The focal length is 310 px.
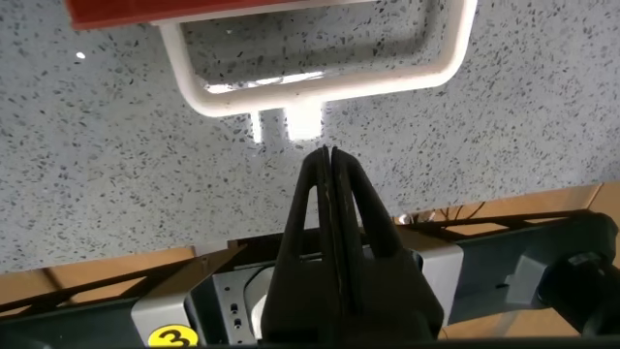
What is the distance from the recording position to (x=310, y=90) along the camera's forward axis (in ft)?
0.529

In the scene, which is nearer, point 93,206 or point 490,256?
point 93,206

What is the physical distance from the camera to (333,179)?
0.330 feet

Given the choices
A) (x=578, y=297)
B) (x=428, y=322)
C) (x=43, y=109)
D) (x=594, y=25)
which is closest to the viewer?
(x=428, y=322)

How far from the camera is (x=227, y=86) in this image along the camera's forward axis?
7.31 inches

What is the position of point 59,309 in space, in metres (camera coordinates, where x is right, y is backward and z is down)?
(-0.237, -0.301, 0.132)

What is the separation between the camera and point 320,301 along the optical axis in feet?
0.216

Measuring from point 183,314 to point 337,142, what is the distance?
24.4 cm

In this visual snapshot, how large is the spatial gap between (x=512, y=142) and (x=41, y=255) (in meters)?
0.370

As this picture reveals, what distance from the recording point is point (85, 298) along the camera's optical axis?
315 mm

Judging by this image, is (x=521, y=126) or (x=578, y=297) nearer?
(x=521, y=126)

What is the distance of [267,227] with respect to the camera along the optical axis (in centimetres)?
25.1

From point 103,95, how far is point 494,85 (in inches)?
9.92

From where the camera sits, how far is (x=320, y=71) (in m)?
0.191

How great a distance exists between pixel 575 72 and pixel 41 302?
0.513m

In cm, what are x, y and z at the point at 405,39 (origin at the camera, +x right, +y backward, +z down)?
(6.2, -19.0, -8.2)

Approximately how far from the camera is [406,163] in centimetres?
24.2

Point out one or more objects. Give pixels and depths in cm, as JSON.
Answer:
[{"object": "handle", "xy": [320, 89], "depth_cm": 16.2}]
